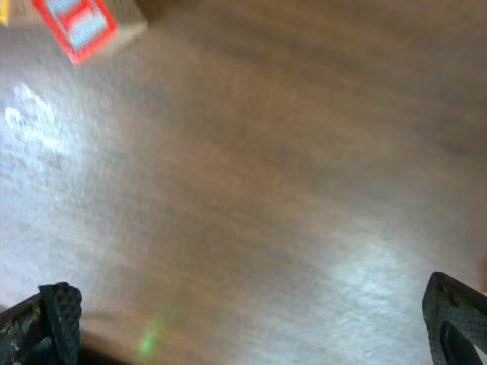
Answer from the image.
Question: Robot, how far forward along the gripper's pointing direction is the red-faced cube seen at (83, 24) from your fingertips?
Answer: ~0.084 meters

Question: On which side, left or right, of the fingers is the red-faced cube seen at (83, 24)?
Answer: left

